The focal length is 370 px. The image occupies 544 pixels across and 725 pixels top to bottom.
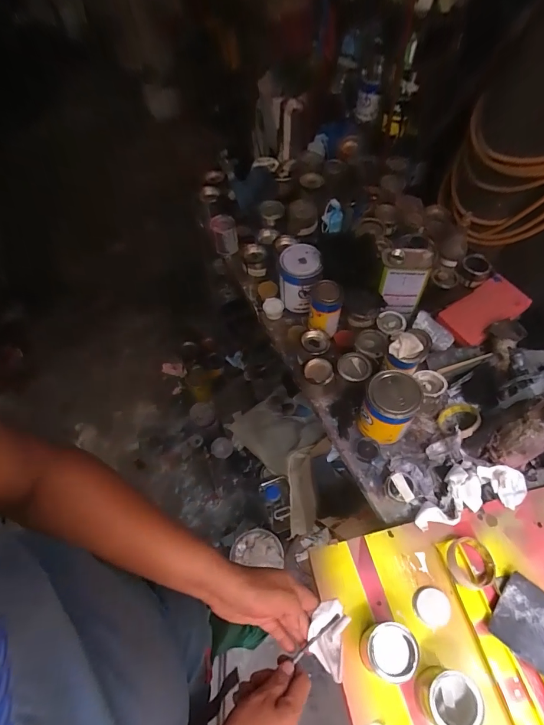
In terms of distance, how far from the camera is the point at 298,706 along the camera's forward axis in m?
0.347

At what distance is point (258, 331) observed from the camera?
1.934m

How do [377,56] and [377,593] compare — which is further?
[377,56]

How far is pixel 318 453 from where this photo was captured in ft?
3.520

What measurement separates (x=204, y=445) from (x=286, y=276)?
0.814m

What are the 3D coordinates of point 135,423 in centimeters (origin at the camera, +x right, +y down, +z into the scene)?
(-58.2, 29.7, 167.5)

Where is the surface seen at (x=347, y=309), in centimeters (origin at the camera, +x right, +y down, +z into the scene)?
(19.0, -11.0, 89.2)

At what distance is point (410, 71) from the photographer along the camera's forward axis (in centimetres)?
113.7

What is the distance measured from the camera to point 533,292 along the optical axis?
1174 millimetres

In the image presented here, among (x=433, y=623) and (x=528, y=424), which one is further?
(x=528, y=424)

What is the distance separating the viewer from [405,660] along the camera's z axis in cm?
43.1

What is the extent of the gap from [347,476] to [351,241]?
63.2cm

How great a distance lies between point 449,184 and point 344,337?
556mm

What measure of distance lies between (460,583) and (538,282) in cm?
102.1

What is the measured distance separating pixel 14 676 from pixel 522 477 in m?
0.788

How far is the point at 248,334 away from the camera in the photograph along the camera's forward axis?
1975 mm

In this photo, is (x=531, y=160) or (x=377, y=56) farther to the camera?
(x=377, y=56)

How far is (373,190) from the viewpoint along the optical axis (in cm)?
96.9

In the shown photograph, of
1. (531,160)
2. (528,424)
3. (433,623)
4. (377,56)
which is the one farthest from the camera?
(377,56)

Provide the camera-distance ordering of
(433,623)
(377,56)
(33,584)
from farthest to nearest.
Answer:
(377,56) → (433,623) → (33,584)

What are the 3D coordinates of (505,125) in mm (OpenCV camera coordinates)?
(591, -569, 964)

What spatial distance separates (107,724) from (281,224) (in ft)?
3.255

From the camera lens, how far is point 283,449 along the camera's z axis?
4.106ft
